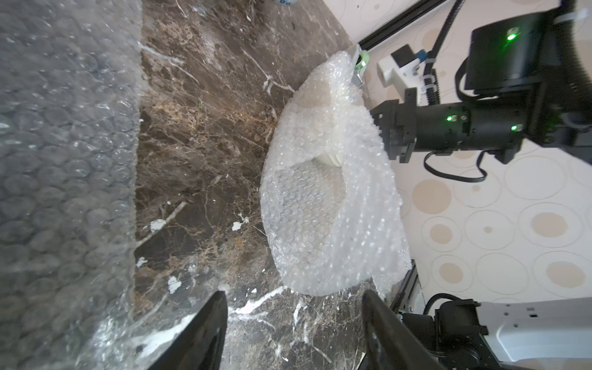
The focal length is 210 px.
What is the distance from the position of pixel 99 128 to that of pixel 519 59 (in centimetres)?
35.6

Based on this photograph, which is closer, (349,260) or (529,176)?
(349,260)

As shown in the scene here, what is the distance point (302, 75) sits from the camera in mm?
351

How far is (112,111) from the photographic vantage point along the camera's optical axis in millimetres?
130

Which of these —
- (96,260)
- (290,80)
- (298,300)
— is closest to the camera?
(96,260)

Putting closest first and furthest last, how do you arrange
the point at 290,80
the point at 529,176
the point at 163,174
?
the point at 163,174, the point at 290,80, the point at 529,176

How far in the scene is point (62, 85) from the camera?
0.12 m

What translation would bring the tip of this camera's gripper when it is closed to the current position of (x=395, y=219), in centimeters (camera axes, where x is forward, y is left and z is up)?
(4.6, -7.0, 2.8)

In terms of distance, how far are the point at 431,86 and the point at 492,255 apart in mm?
570

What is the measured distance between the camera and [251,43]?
0.26m

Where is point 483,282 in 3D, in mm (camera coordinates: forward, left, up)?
(590, -546, -260)

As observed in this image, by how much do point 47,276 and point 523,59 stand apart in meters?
0.39

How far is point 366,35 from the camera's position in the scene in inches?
28.60

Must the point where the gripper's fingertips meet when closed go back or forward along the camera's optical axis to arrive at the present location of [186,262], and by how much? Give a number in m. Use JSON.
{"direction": "forward", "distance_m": 0.054}

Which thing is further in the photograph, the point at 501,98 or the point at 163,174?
the point at 501,98

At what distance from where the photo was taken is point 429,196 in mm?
667

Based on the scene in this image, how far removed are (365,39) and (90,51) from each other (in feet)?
2.72

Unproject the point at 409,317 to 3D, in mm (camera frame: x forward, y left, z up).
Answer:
(417, -237, -249)

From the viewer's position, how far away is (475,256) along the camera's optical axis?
0.60 m

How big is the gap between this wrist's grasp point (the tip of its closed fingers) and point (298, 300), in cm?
15.2

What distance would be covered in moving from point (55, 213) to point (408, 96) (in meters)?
0.32

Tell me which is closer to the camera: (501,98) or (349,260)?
(349,260)

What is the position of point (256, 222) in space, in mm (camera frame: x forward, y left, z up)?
(207, 35, -35)

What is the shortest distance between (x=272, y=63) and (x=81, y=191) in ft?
0.84

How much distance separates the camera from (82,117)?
120 mm

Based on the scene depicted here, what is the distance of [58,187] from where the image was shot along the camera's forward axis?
107mm

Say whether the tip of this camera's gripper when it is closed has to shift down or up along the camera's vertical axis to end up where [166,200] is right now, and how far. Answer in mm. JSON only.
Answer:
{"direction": "up", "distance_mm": 40}
